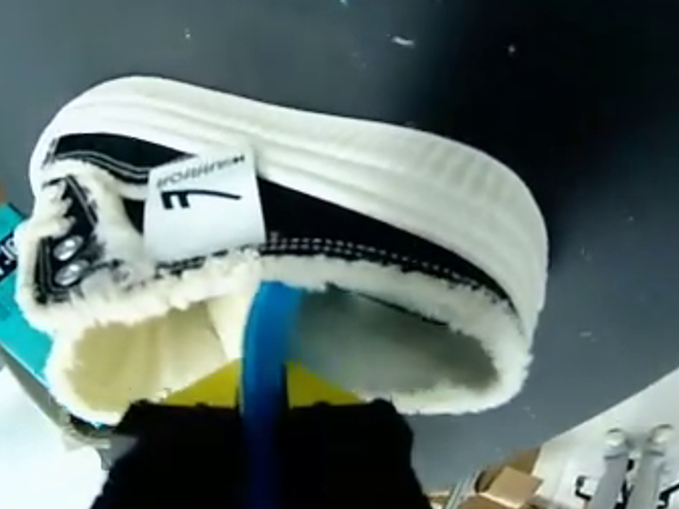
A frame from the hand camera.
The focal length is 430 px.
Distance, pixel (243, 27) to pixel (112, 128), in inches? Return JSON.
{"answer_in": 2.9}
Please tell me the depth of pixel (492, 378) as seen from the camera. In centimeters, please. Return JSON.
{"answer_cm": 11.2}
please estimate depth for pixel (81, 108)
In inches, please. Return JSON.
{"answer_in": 6.3}
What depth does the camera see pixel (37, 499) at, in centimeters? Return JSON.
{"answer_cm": 262.4}
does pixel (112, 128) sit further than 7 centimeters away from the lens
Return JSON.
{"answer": true}
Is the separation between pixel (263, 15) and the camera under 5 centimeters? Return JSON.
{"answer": false}
